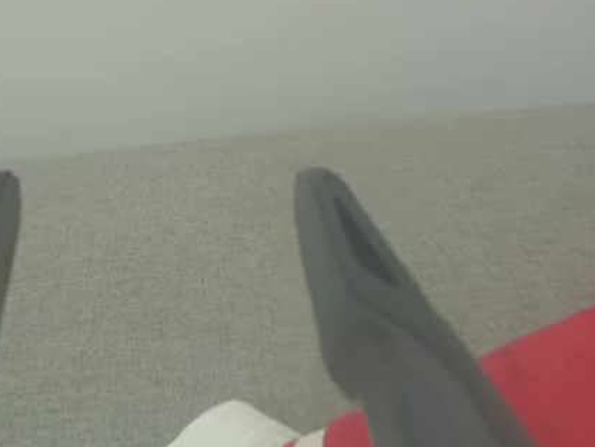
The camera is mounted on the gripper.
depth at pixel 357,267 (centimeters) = 9
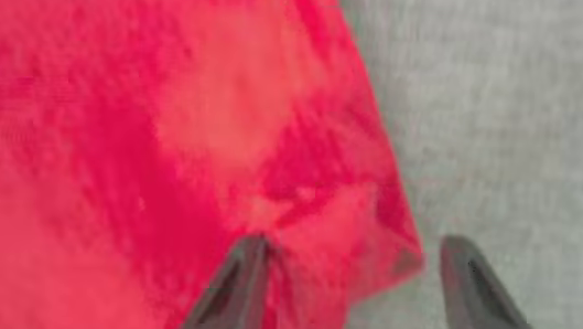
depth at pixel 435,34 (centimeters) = 13
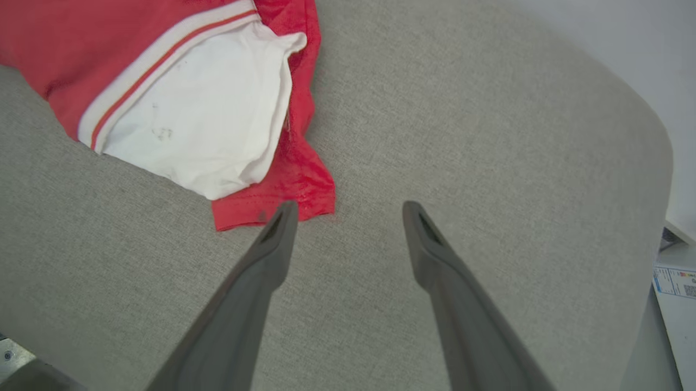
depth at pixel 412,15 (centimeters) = 25
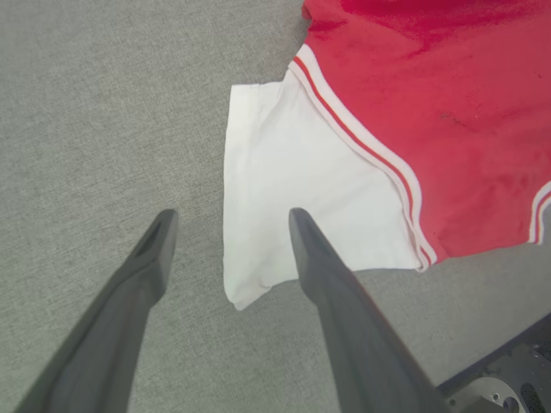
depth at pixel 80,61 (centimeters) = 18
